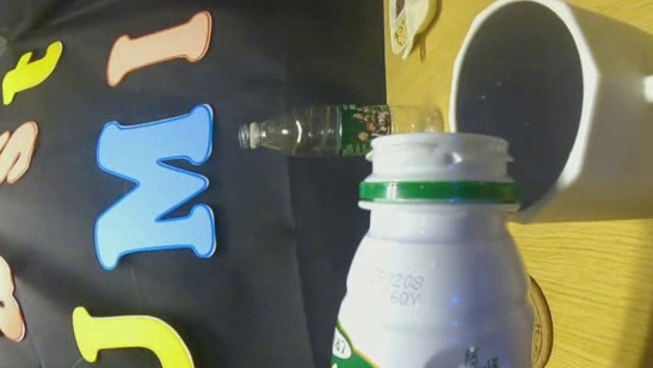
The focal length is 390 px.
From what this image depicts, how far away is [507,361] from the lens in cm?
6.9

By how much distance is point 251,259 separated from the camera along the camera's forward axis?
720 mm

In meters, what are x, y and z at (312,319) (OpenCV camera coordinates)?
(-0.036, 0.288, 0.689)

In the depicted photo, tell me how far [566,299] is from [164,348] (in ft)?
2.402

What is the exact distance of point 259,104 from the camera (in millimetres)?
807

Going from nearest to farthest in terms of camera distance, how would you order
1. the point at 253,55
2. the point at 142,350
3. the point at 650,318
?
the point at 650,318
the point at 142,350
the point at 253,55

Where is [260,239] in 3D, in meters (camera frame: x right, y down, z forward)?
(-0.129, 0.115, 0.731)

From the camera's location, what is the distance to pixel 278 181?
0.763 metres

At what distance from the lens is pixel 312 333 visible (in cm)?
68.2

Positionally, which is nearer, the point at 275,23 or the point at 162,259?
the point at 162,259

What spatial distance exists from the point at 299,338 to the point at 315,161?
39.3 centimetres

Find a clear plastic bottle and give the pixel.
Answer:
(321, 129)

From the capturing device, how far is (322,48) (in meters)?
0.848

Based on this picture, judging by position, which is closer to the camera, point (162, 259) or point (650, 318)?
point (650, 318)

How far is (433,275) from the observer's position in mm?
76

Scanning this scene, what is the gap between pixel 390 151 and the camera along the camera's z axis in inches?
3.54

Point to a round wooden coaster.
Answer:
(543,324)

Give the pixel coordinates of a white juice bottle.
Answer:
(435, 314)

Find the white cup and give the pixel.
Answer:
[620, 135]

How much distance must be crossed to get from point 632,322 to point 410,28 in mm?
492

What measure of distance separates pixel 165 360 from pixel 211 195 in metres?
0.385
